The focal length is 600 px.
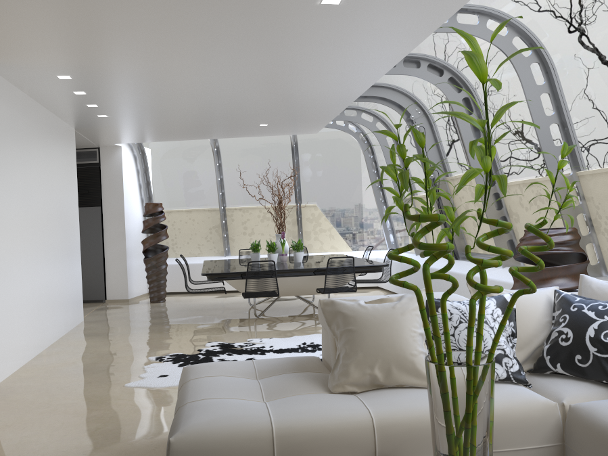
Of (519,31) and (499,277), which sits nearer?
(519,31)

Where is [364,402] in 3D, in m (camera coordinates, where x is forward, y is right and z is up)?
(2.89, 0.29, -0.84)

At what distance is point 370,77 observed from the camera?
6.52 meters

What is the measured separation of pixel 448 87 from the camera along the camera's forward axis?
278 inches

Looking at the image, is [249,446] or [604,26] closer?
[249,446]

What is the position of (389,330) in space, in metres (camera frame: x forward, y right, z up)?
(3.13, 0.45, -0.54)

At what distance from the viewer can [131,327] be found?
8.27 meters

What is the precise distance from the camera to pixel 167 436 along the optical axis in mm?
3902

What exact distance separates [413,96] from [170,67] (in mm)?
3894

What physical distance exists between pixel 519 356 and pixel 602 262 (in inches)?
116

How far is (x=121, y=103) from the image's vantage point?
7.36 m

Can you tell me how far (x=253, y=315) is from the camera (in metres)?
8.94

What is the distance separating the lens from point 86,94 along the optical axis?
22.4 feet

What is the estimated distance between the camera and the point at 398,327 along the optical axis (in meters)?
3.14

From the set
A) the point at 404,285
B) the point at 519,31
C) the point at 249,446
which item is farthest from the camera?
the point at 519,31

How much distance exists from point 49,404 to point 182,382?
72.4 inches

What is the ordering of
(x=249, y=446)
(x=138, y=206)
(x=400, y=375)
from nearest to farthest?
(x=249, y=446) → (x=400, y=375) → (x=138, y=206)

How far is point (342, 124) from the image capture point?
11.3 meters

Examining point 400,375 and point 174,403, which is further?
point 174,403

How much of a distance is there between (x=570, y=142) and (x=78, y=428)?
4836 mm

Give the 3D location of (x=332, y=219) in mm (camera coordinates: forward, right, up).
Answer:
(12173, 577, 171)

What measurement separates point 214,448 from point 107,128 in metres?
7.52

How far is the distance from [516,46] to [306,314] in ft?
15.6
